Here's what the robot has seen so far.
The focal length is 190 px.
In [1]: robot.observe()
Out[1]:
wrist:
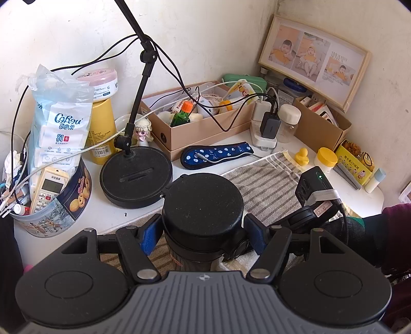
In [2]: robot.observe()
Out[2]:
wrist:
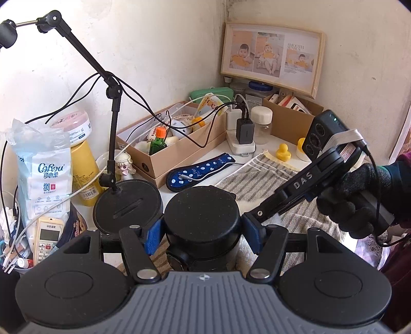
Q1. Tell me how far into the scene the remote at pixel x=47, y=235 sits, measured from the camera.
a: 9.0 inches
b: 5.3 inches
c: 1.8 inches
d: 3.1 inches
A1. a: 9.0 inches

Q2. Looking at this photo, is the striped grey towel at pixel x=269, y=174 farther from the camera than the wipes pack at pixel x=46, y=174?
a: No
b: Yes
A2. b: Yes

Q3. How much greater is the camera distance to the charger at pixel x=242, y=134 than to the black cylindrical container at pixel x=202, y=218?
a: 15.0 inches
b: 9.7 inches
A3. a: 15.0 inches

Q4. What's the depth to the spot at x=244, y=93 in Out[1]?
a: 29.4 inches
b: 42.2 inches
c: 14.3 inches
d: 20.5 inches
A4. d: 20.5 inches

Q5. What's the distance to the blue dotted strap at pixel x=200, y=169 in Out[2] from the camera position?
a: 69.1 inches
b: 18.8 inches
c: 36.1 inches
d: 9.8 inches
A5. b: 18.8 inches

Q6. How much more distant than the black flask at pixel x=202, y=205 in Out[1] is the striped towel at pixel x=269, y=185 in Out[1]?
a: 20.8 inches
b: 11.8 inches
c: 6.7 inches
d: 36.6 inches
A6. b: 11.8 inches

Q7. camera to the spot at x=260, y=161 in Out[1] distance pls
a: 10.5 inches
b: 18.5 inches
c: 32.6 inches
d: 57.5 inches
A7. b: 18.5 inches

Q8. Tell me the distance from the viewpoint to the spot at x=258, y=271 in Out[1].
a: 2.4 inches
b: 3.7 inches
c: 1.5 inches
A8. a: 2.4 inches

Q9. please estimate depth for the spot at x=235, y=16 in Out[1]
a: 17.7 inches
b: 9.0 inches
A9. a: 17.7 inches

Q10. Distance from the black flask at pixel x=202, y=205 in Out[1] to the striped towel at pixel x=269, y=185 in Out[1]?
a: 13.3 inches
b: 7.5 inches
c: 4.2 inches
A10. a: 13.3 inches

